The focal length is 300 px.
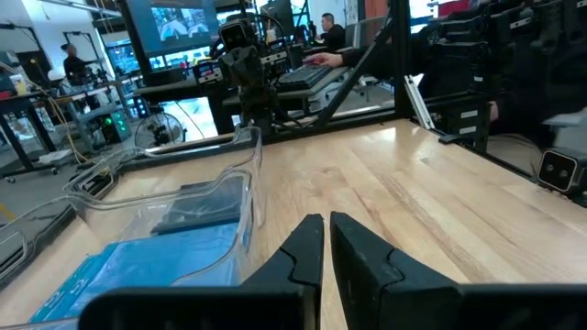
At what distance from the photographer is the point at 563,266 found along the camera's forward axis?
0.900 ft

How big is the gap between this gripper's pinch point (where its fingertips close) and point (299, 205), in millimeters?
346

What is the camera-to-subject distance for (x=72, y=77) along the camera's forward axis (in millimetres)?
3946

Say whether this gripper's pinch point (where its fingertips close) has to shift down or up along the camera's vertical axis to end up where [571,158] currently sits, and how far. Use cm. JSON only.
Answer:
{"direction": "up", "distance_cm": 3.2}

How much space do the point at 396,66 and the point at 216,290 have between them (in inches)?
29.62

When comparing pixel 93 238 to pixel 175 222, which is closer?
pixel 175 222

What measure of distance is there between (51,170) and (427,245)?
445.1 cm

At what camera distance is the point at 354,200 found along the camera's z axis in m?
0.441

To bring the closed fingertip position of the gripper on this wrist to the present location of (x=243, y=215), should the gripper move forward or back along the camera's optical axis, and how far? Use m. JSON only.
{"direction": "forward", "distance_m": 0.202}

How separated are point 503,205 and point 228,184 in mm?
341

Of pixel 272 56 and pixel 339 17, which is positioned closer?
pixel 272 56

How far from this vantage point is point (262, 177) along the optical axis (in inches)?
22.42

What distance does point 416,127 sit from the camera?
686 mm

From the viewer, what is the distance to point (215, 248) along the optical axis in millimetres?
315

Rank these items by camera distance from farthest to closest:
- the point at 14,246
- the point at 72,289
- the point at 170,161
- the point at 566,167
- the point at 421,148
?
the point at 170,161 → the point at 421,148 → the point at 14,246 → the point at 566,167 → the point at 72,289

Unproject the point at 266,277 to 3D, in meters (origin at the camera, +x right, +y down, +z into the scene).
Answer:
(-0.006, 0.023, 0.062)

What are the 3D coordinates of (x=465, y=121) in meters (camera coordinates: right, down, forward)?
(0.448, -0.125, 0.781)

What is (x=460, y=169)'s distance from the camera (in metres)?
0.474

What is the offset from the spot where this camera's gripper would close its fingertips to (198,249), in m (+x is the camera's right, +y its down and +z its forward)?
(-0.115, 0.068, 0.209)

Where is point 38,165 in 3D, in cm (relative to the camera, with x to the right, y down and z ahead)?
(-307.2, -4.0, 350.0)

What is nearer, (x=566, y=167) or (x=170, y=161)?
(x=566, y=167)

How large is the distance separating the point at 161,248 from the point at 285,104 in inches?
28.10

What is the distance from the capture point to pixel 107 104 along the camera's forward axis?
423.0 centimetres

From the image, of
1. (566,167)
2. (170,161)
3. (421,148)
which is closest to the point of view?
(566,167)

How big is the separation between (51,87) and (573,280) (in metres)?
4.870

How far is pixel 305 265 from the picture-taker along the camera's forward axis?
0.219 ft

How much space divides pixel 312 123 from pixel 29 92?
407.1 centimetres
